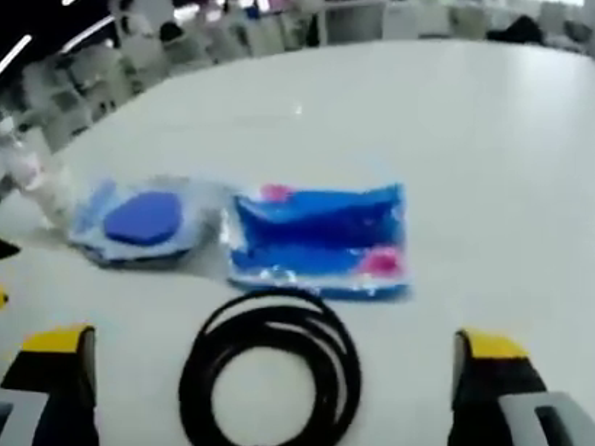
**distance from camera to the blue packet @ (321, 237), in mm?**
226 millimeters.

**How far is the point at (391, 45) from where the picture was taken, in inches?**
Somewhere near 29.6 inches.

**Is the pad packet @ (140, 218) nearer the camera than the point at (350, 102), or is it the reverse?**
Pretty sure it's the pad packet @ (140, 218).

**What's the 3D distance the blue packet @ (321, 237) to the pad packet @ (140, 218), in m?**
approx 0.195 meters

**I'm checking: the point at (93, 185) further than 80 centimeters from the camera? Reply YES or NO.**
NO

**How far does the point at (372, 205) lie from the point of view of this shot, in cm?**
Depth: 20.6 centimeters.

